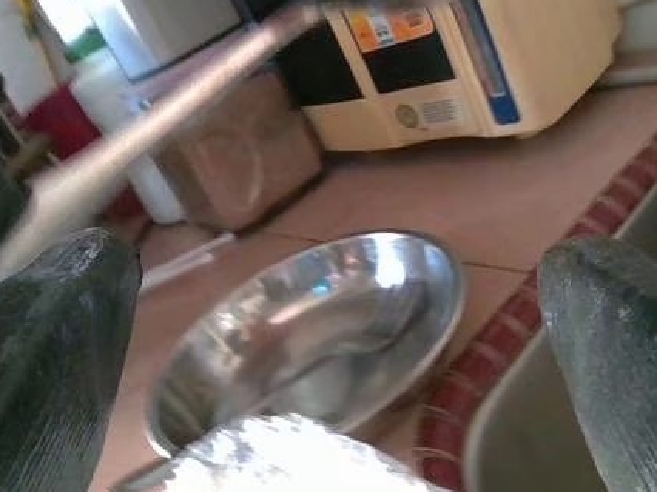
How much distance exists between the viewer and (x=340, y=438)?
0.674ft

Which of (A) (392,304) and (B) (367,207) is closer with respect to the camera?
(A) (392,304)

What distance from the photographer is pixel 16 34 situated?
78.6cm

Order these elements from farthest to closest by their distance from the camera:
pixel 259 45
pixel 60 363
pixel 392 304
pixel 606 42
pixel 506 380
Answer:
pixel 606 42, pixel 392 304, pixel 506 380, pixel 259 45, pixel 60 363

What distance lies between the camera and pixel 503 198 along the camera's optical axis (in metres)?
0.38

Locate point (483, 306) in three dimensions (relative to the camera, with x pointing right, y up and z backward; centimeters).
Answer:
(7.4, -2.9, -30.3)

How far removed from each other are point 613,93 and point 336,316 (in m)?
0.26

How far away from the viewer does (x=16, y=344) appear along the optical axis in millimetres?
64

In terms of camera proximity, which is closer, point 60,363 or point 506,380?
point 60,363

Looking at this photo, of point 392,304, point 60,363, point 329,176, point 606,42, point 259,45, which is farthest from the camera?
point 329,176

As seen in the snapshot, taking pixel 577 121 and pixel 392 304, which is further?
pixel 577 121

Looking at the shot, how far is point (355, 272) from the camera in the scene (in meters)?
0.33

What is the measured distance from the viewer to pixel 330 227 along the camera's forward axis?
453 mm

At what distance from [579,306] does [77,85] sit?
60.1 centimetres

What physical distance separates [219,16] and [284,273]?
26.2 centimetres

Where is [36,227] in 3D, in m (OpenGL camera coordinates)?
(-0.060, 0.004, -0.125)

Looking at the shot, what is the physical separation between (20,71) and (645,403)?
892mm

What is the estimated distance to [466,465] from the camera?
248mm

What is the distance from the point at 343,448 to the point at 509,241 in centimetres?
17.9

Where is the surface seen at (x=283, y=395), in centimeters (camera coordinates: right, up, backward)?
(-2.4, -7.5, -31.3)

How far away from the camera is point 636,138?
0.37 meters

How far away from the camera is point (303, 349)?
330 mm

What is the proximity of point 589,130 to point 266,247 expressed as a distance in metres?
0.24
